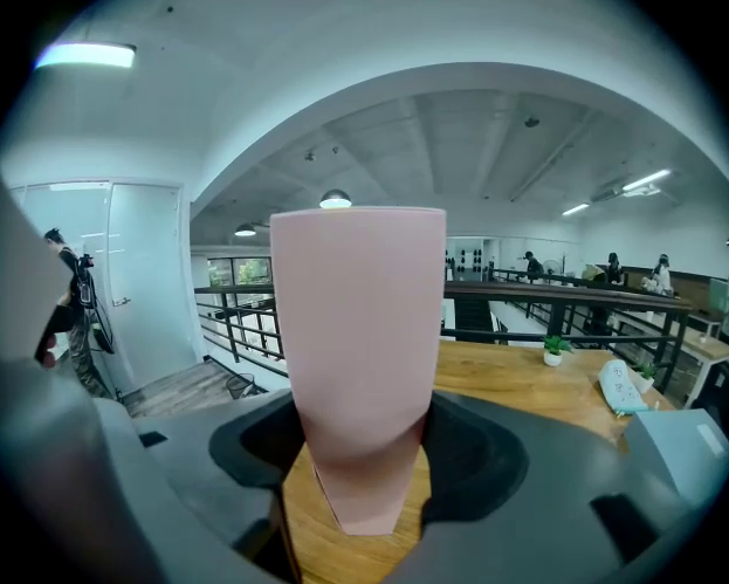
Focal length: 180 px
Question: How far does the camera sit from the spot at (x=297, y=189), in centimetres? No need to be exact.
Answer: About 425 cm.

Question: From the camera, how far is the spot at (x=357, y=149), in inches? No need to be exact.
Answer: About 121 in.

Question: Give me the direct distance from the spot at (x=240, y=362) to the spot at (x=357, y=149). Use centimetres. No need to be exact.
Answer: About 416 cm.

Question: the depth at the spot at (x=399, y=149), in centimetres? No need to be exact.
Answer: About 317 cm.

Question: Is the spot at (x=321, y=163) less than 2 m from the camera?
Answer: No.

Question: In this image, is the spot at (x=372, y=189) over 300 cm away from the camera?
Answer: Yes.

